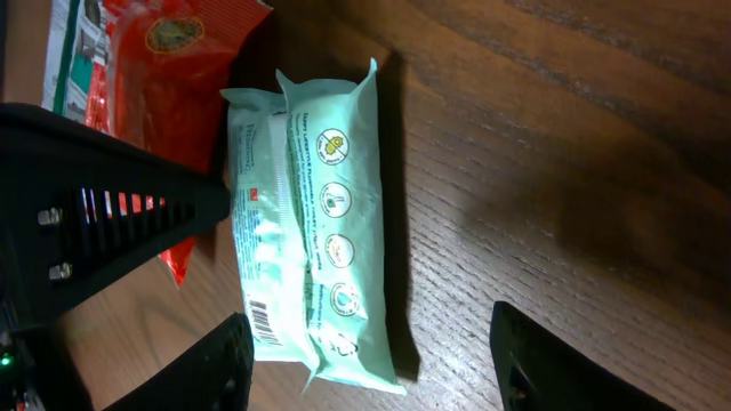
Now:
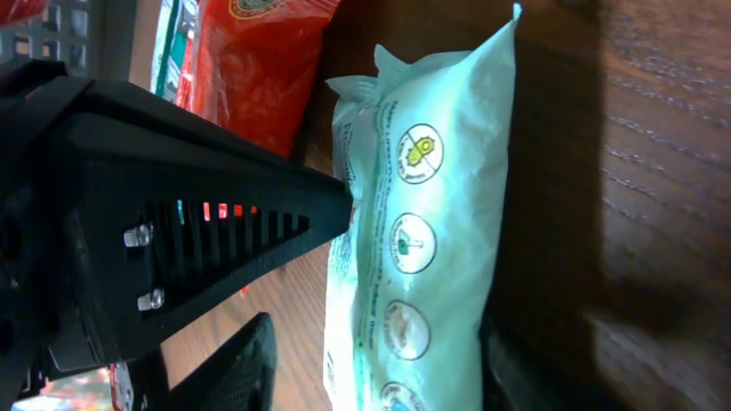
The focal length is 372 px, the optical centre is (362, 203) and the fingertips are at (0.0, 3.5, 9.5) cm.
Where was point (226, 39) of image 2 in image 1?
[147, 70]
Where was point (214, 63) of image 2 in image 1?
[136, 90]
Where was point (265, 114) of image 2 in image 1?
[188, 132]
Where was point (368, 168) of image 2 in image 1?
[278, 157]
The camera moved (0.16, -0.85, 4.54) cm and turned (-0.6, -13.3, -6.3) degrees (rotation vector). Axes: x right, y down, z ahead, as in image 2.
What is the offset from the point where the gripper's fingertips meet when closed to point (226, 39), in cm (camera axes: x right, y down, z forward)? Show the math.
In image 1: (147, 70)
Lens distortion: small
Corrected for the turn = (147, 70) rotated by (0.6, 13.3, 6.3) degrees = (264, 62)
Shift in x = 264 − 226 = 38 px
Pixels from centre = 264 − 362 = -98 px
Depth = (focal length × move right − pixels from centre × move ahead) / shift = (372 × 0.16 − (-98) × 4.54) / 38 = (59.52 − (-444.92)) / 38 = 504.44 / 38 = 13.3 cm
Right of the camera = (x − centre x) × depth / focal length = (226 − 362) × 13.3 / 372 = -4.9 cm
Down from the camera = (y − centre y) × depth / focal length = (39 − 203) × 13.3 / 372 = -5.9 cm
Offset = (right, down, depth) − fingertips = (-4.9, -5.9, 13.3) − (0.0, 3.5, 9.5) = (-4.9, -9.4, 3.8) cm
Would the fingertips close on that exact spot? no
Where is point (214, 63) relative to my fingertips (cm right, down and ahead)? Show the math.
In image 1: (136, 90)
Lens distortion: small
Corrected for the turn = (136, 90) rotated by (0.6, 13.3, 6.3) degrees = (253, 80)
Shift in x = 253 − 214 = 39 px
Pixels from centre = 253 − 362 = -109 px
Depth = (focal length × move right − pixels from centre × move ahead) / shift = (372 × 0.16 − (-109) × 4.54) / 39 = (59.52 − (-494.86)) / 39 = 554.38 / 39 = 14.2 cm
Right of the camera = (x − centre x) × depth / focal length = (214 − 362) × 14.2 / 372 = -5.6 cm
Down from the camera = (y − centre y) × depth / focal length = (63 − 203) × 14.2 / 372 = -5.3 cm
Offset = (right, down, depth) − fingertips = (-5.6, -5.3, 14.2) − (0.0, 3.5, 9.5) = (-5.6, -8.8, 4.7) cm
Would the fingertips close on that exact spot? no
